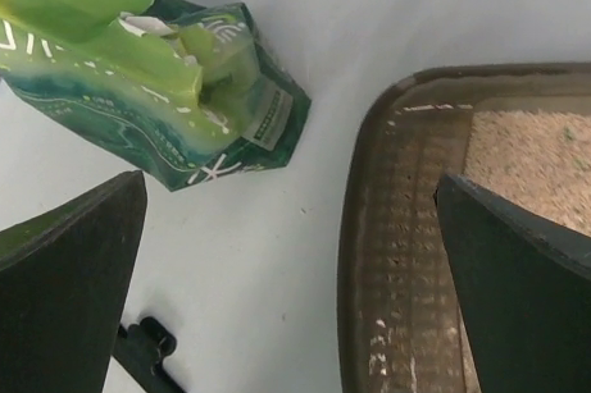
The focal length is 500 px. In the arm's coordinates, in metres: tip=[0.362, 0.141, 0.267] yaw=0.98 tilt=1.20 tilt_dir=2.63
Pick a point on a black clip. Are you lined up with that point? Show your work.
Black clip: at (148, 343)
Spot straight below the gripper: (351, 235)
Offset right in the image ≈ -0.165 m
Offset up in the image ≈ -0.074 m
Image right, in the arm's axes = (cos(yaw), sin(yaw)) = (cos(0.98), sin(0.98)) = (0.557, 0.830)
Image up, in the arm's axes = (-sin(yaw), cos(yaw)) = (-0.830, 0.557)
Move = offset right × image right + offset up × image up = -0.165 × (0.557, 0.830) + (-0.074) × (-0.830, 0.557) = (-0.030, -0.178) m
New position = tip + move = (0.362, 0.141) + (-0.030, -0.178) = (0.332, -0.037) m
Distance to move = √((-0.030)² + (-0.178)²) = 0.181 m
Lined up (within 0.02 m)? 0.181 ≥ 0.02, so no
